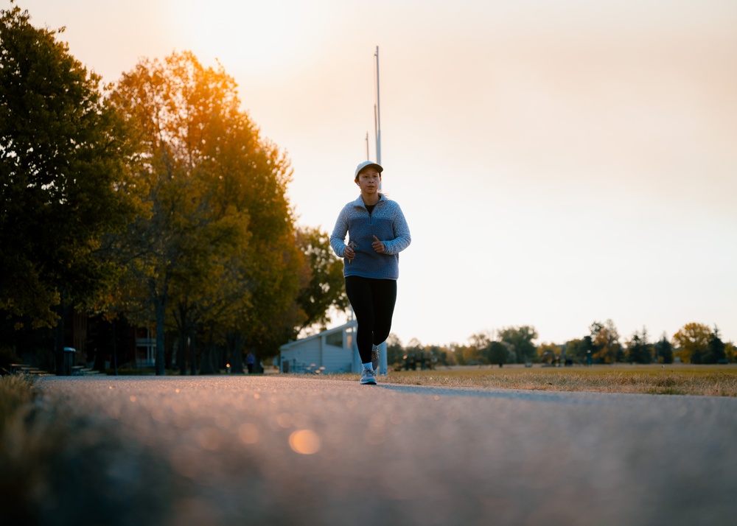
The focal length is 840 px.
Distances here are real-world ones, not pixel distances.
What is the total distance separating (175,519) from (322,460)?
68 cm

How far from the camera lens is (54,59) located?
24188 millimetres

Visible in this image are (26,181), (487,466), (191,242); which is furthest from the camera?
(191,242)

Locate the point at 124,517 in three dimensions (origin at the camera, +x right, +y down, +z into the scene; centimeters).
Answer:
(-49, 51, 169)

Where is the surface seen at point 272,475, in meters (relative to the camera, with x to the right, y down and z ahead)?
(-0.24, 0.53, 2.07)

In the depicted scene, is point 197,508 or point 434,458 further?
point 434,458

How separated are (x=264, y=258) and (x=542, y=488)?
3901cm

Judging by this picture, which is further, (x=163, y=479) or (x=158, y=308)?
(x=158, y=308)

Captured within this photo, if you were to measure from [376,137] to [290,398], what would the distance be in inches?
1066

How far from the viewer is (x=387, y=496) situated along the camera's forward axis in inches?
73.9

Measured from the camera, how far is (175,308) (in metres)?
41.4

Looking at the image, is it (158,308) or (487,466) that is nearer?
(487,466)

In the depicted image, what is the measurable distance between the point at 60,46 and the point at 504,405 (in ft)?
77.8

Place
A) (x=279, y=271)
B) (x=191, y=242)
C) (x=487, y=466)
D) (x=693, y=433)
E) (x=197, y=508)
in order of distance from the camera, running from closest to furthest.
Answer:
(x=197, y=508) < (x=487, y=466) < (x=693, y=433) < (x=191, y=242) < (x=279, y=271)

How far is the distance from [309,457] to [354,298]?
259 inches

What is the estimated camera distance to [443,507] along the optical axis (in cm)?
178

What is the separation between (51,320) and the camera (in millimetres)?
24578

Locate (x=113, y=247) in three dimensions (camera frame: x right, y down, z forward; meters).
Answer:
(-8.90, -0.55, 29.34)

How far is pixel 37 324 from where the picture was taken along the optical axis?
2511cm

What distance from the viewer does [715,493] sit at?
202cm

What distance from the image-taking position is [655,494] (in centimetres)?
198

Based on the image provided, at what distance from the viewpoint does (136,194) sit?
25.6 meters

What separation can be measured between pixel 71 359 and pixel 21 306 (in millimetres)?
11567
